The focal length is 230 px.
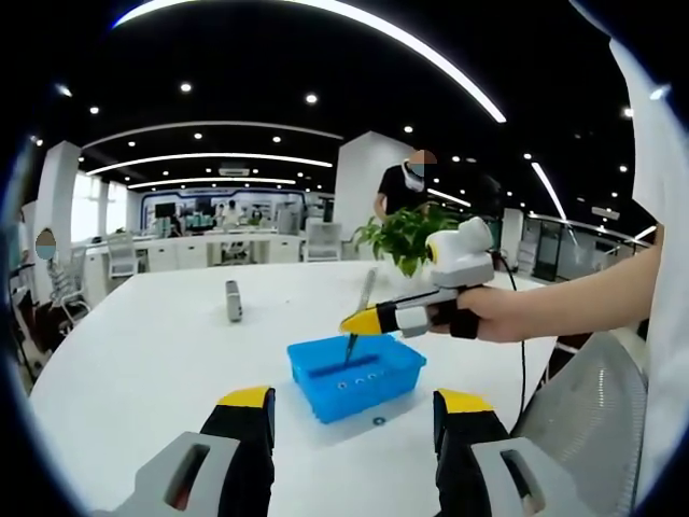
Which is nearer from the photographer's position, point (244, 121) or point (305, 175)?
point (244, 121)

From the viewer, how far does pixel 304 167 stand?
4712 mm

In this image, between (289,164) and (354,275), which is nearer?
(354,275)

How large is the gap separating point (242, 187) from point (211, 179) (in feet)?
3.066

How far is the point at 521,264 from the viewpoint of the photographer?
4704mm

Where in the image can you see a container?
(355, 379)

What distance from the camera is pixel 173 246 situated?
1.891 metres

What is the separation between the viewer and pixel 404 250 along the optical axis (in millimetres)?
766

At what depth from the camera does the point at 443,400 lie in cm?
9.0

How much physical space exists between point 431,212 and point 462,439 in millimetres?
805

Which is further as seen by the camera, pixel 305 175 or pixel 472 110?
pixel 305 175

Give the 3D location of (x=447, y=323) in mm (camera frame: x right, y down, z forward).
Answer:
(101, 48, 241)

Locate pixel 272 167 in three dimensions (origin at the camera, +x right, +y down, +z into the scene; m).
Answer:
(-1.980, -2.649, 4.549)

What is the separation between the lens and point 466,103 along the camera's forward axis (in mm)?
1897

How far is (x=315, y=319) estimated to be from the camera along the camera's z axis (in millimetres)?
529

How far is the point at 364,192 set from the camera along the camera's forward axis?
3235 millimetres

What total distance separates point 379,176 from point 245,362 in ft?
11.046

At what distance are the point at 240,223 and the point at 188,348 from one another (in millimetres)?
5111
